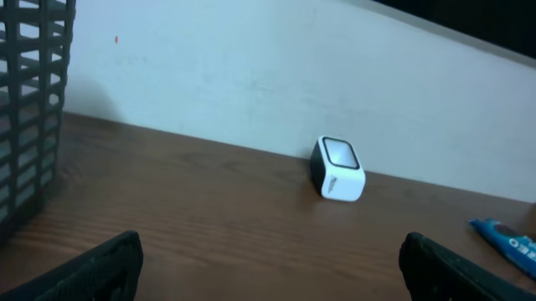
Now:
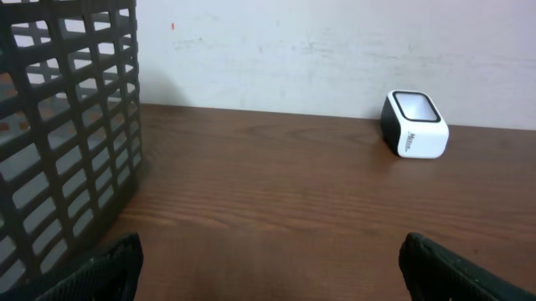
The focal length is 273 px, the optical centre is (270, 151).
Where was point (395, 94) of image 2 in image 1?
[324, 139]
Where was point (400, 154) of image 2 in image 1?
[323, 195]
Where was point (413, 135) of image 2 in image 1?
[335, 179]
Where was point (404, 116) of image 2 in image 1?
[329, 161]
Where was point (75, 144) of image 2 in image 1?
out of view
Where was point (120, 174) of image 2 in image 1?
[20, 193]
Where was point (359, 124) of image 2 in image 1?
[291, 163]
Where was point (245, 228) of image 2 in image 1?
[162, 261]
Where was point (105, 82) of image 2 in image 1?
[22, 91]
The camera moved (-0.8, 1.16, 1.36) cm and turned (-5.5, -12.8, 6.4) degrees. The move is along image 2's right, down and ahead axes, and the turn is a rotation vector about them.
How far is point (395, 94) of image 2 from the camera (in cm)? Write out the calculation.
In image 1: (324, 139)
Lens distortion: small
Corrected for the turn = (324, 139) rotated by (5.5, 12.8, -6.4) degrees = (389, 101)
Parallax in y = 101 − 94 = 7 px, too small to triangulate
Depth ≈ 52.2 cm
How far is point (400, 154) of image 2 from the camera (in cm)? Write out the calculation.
In image 1: (323, 195)
Lens distortion: small
Corrected for the turn = (323, 195) rotated by (5.5, 12.8, -6.4) degrees = (393, 161)
Parallax in x = 393 − 400 = -7 px, too small to triangulate
Depth ≈ 48.2 cm
